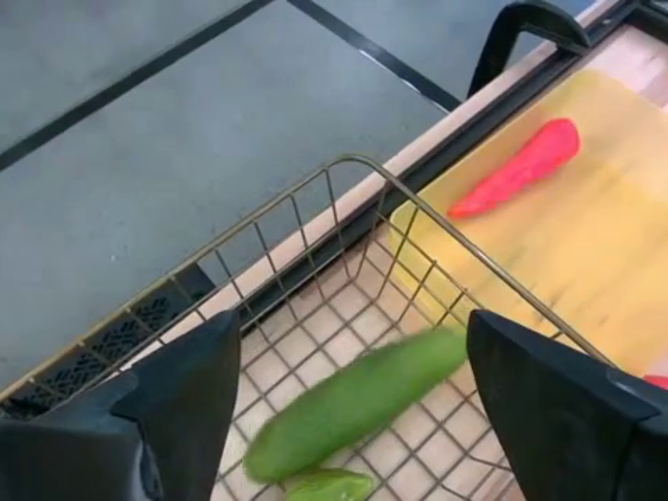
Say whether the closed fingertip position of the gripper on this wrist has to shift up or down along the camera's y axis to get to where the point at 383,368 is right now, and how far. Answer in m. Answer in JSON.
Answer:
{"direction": "down", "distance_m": 0.059}

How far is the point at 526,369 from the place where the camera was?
0.270 ft

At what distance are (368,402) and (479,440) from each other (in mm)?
94

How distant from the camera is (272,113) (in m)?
1.632

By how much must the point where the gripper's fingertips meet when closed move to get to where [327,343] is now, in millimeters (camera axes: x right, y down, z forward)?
(-10, 53, 245)

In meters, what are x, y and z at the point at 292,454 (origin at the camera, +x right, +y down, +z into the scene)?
(-0.027, 0.131, 0.287)

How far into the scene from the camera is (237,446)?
321 mm

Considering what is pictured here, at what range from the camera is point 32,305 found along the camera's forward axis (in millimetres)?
1309

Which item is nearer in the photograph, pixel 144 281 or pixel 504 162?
pixel 504 162

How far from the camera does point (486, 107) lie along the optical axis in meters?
0.453

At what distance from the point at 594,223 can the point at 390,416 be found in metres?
0.260

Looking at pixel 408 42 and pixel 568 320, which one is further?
pixel 408 42

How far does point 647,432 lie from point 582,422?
0.038ft

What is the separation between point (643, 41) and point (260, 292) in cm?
50.5

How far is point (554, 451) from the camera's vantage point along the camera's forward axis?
75 millimetres

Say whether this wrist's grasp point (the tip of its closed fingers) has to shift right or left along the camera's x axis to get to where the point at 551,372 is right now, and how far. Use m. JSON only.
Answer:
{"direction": "right", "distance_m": 0.031}

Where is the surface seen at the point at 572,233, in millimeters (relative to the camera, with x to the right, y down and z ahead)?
(209, -15, 403)

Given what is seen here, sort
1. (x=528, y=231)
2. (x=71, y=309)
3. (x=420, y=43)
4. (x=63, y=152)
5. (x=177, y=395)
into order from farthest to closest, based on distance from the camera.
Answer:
(x=420, y=43)
(x=63, y=152)
(x=71, y=309)
(x=528, y=231)
(x=177, y=395)

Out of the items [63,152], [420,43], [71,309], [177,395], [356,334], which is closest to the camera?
[177,395]

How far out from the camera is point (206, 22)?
186.2 cm

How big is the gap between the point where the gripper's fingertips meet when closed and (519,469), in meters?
0.044

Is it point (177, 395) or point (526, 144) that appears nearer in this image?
point (177, 395)

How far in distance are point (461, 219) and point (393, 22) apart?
5.561 ft

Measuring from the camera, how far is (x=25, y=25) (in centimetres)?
188.3

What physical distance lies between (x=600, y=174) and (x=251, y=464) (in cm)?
39.6

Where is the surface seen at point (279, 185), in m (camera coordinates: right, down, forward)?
(-0.184, -0.214, 1.493)

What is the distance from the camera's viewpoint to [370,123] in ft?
5.279
